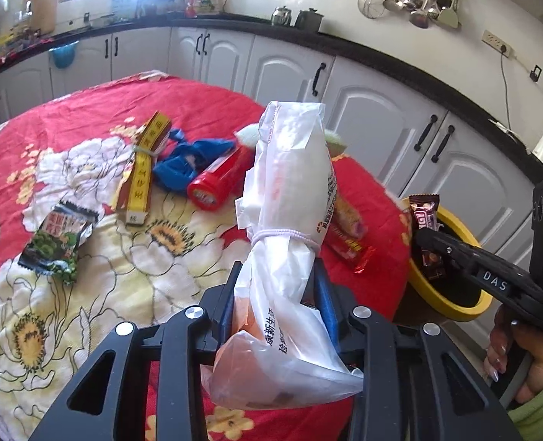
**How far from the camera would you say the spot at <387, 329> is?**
Roughly 2.6 inches from the viewpoint.

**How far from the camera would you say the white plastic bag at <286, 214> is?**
Roughly 4.2 inches from the viewpoint.

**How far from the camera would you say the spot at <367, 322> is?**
Roughly 2.8 inches from the viewpoint.

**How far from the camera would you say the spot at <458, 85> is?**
Roughly 27.8 inches from the viewpoint.

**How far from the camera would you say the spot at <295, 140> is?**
Roughly 4.4 inches from the viewpoint.

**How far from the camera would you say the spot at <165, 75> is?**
Roughly 18.6 inches from the viewpoint.

